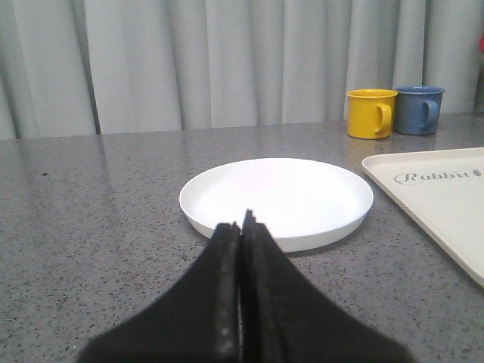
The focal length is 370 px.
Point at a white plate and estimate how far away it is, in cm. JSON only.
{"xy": [310, 202], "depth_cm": 37.8}
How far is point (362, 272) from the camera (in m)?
0.27
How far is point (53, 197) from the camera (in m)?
0.43
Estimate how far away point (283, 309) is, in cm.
7.0
